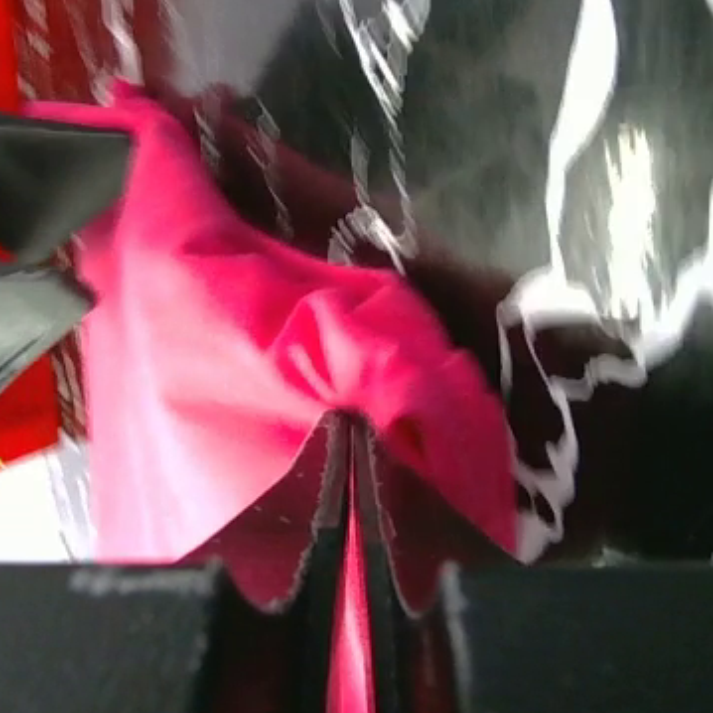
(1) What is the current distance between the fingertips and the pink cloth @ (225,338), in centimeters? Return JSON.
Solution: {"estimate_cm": 3.2}
